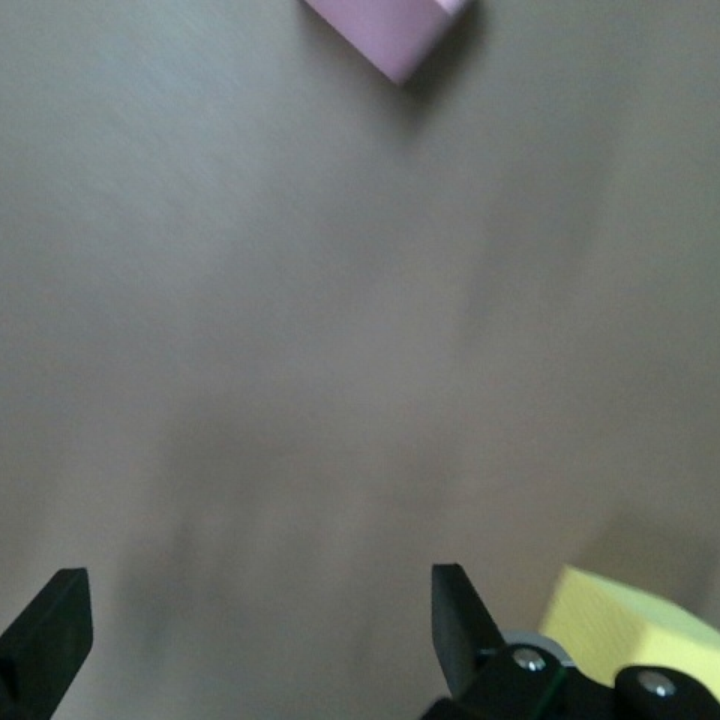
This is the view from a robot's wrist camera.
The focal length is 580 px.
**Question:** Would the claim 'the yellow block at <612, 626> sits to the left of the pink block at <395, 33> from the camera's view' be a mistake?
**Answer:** Yes.

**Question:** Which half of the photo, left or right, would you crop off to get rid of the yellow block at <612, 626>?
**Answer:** Right.

